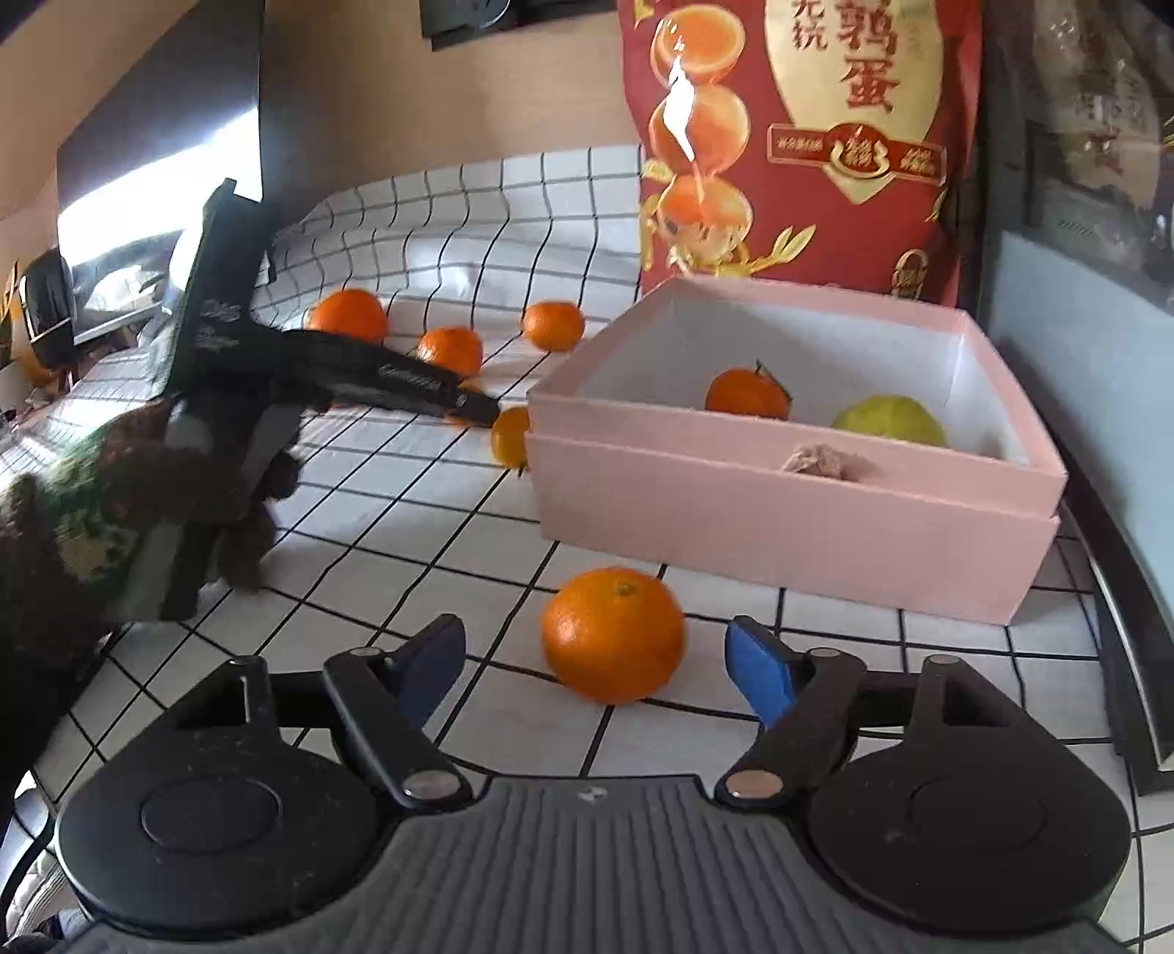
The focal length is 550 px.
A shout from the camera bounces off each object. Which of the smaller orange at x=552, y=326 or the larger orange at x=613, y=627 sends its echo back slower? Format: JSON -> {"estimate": "the smaller orange"}
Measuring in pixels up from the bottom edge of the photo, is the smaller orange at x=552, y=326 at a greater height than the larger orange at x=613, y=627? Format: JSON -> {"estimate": "yes"}
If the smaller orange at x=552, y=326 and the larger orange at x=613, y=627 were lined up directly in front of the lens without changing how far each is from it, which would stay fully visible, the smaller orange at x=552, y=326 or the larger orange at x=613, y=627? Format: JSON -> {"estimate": "the larger orange"}
